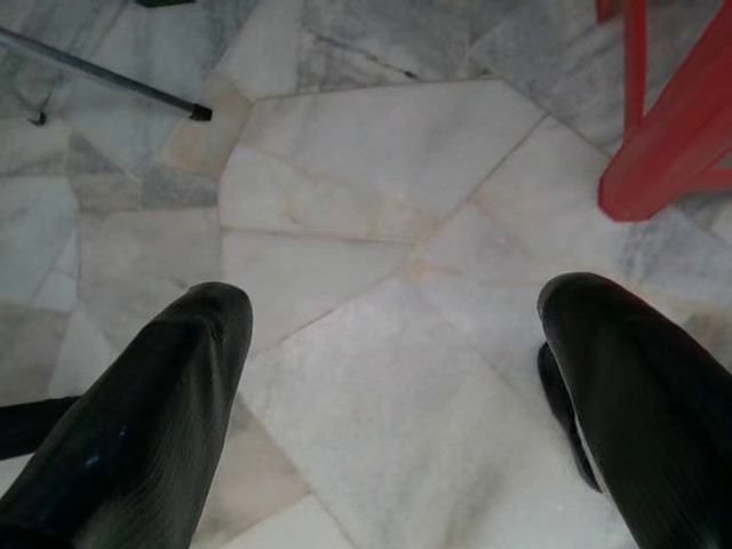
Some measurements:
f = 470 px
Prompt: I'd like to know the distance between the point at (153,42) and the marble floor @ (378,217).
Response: About 0.587 m

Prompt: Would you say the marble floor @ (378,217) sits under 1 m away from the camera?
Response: Yes

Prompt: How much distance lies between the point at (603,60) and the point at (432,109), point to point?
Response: About 0.244 m

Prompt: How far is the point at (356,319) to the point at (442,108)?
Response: About 0.344 m

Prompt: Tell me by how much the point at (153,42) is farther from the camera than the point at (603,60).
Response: About 0.239 m

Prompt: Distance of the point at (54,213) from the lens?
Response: About 0.912 m

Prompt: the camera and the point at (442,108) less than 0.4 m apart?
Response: No

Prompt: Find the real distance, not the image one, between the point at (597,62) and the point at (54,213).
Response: About 1.000 m

